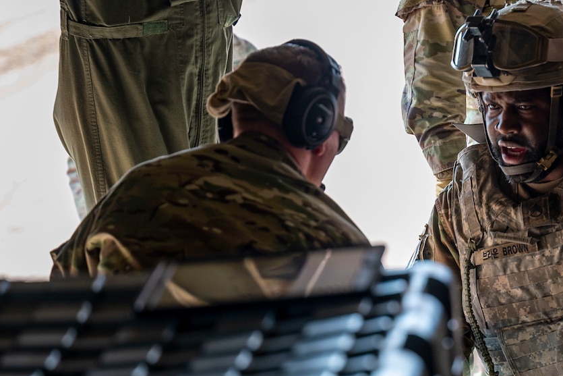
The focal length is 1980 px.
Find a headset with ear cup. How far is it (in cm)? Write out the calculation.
Location: (314, 103)
Edge pixels: (306, 148), (323, 50)
Span in pixels = sqrt((323 - 306)^2 + (148 - 50)^2) = 99 px
Physical span ≈ 13.6 cm
Depth = focal length * physical span / span in pixels = 1980 * 13.6 / 99 = 272.0 cm
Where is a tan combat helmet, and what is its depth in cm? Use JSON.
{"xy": [535, 67], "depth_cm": 332.0}
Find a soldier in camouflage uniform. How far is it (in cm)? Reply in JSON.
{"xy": [562, 288], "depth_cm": 335.2}
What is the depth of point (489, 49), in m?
3.303
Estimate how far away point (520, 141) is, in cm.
333.9
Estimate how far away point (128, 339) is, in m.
2.050
